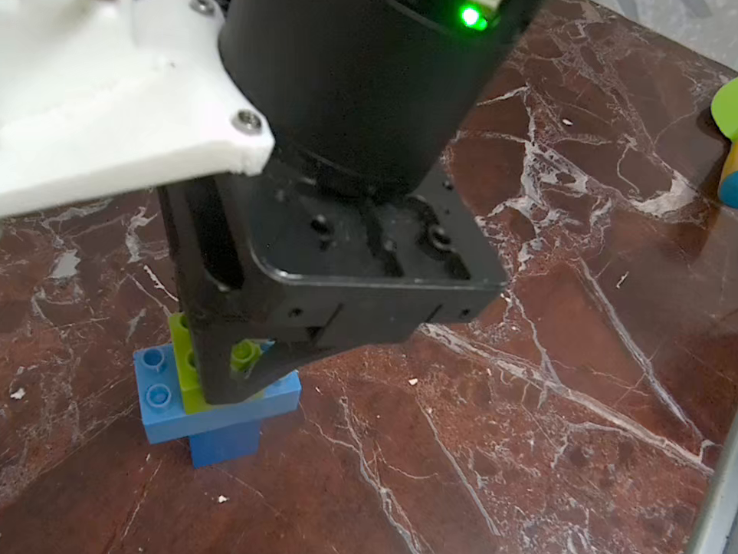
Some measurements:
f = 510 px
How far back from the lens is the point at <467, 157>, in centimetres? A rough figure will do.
41 cm
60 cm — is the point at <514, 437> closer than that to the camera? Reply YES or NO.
YES
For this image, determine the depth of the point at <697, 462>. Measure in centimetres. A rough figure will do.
30 cm
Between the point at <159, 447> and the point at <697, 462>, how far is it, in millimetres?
280 mm
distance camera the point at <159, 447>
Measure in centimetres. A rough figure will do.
23 cm
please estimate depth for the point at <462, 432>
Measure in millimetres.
275 mm
